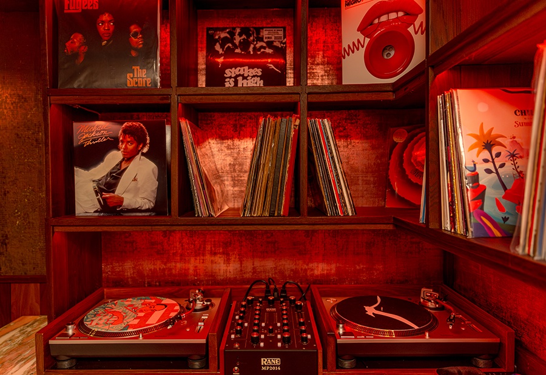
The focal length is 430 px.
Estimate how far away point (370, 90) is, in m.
1.295
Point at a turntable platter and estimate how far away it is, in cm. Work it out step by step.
Location: (383, 316)
Edges: (330, 310), (437, 322)
Size in the image = √((437 - 330)² + (322 - 310)²) = 108 px
Real size ≈ 31.7 cm
Depth = focal length × real size / size in the image = 430 × 31.7 / 108 = 126.2 cm
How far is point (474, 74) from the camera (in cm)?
103.9
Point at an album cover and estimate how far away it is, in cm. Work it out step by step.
Location: (493, 155)
Edges: (492, 236), (493, 88)
Size in the image = √((493 - 492)² + (236 - 88)²) = 148 px
Real size ≈ 33.1 cm
Depth = focal length × real size / size in the image = 430 × 33.1 / 148 = 96.2 cm
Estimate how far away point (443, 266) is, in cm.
158.3
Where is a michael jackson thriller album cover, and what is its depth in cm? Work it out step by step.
Location: (121, 167)
Edges: (104, 214), (139, 120)
Size in the image = √((139 - 104)² + (214 - 120)²) = 100 px
Real size ≈ 31.8 cm
Depth = focal length × real size / size in the image = 430 × 31.8 / 100 = 136.7 cm
